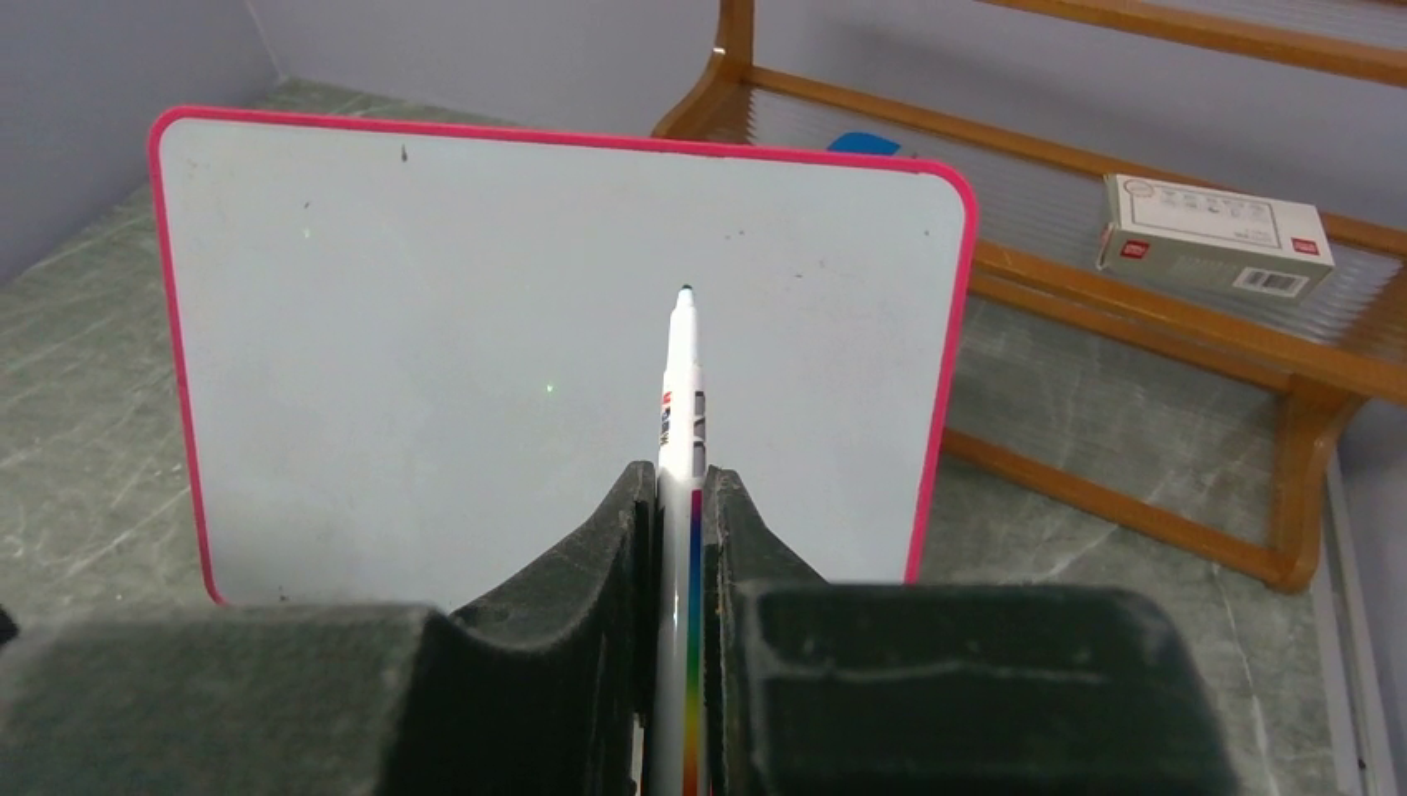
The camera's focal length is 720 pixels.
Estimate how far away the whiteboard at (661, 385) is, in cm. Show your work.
Real span ~ 41.6 cm
Endpoints: (175, 352), (943, 405)
Apparent span = sqrt((943 - 175)**2 + (405 - 352)**2) = 770 px
Depth = focal length * real span / apparent span = 720 * 41.6 / 770 = 38.9 cm
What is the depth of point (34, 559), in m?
0.500
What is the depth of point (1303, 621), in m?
0.460
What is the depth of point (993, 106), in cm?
59.1
